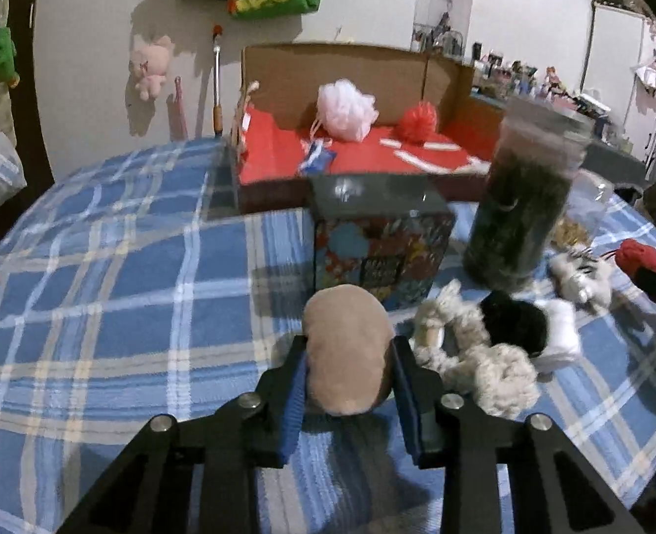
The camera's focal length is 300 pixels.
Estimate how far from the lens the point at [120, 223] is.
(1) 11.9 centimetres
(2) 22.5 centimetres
(2) 22.5 centimetres

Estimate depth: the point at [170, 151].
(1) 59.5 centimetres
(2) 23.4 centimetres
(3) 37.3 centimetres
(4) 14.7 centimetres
(3) 37.3 centimetres

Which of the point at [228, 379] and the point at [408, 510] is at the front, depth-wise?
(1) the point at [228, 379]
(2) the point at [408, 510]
(2) the point at [408, 510]

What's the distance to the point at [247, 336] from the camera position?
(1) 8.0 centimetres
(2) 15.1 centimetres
(2) 15.1 centimetres

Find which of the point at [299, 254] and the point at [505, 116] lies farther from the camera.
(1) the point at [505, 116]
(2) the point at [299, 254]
(2) the point at [299, 254]

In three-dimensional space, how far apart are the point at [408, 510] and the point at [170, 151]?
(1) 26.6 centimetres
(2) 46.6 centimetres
(2) 46.6 centimetres

